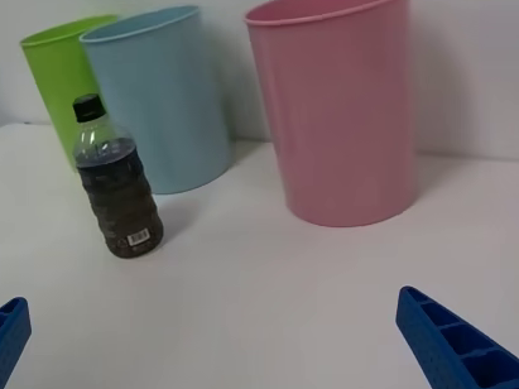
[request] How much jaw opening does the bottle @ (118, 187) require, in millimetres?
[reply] Approx. 65 mm.
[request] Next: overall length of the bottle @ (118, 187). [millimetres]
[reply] Approx. 184 mm.
